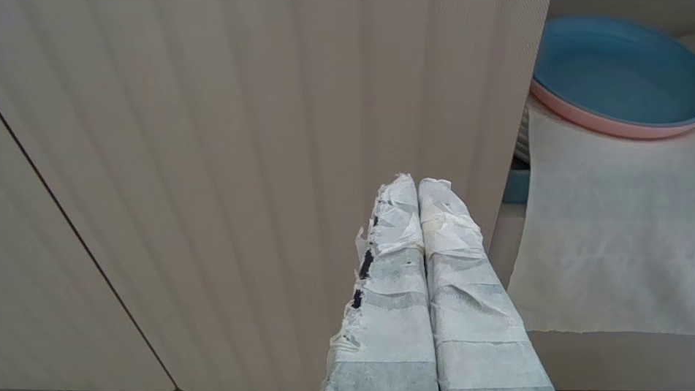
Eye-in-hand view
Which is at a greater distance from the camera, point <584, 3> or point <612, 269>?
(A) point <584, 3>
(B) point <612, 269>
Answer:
A
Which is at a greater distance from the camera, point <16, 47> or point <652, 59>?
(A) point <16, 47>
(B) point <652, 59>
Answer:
B
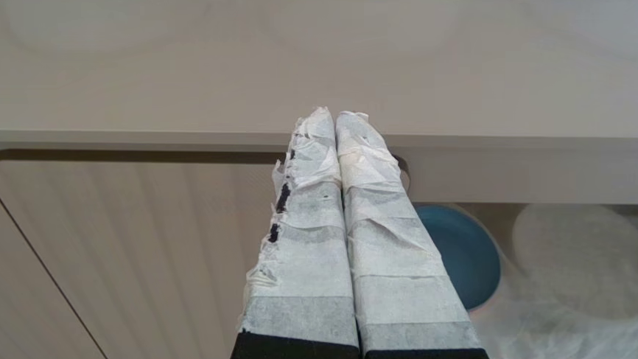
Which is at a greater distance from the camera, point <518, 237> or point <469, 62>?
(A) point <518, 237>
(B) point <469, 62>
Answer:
A
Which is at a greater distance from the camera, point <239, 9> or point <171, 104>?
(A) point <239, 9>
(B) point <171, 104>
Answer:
A
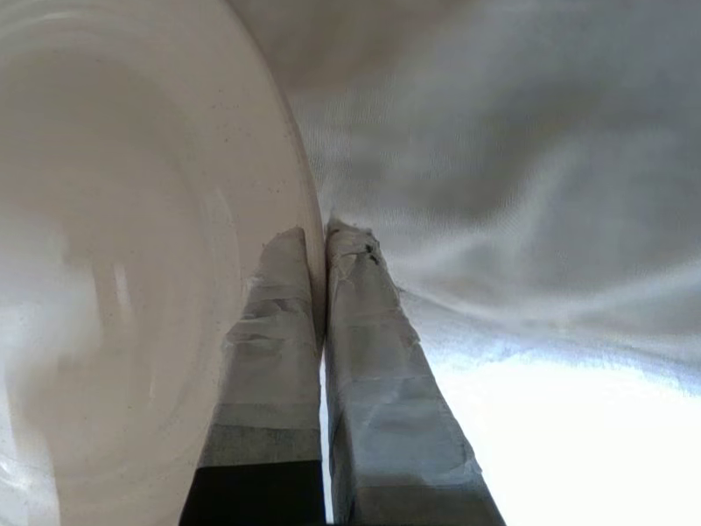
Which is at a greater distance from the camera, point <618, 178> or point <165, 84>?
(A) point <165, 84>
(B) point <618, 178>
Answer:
B
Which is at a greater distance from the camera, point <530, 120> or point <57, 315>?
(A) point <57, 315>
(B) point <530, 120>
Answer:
B
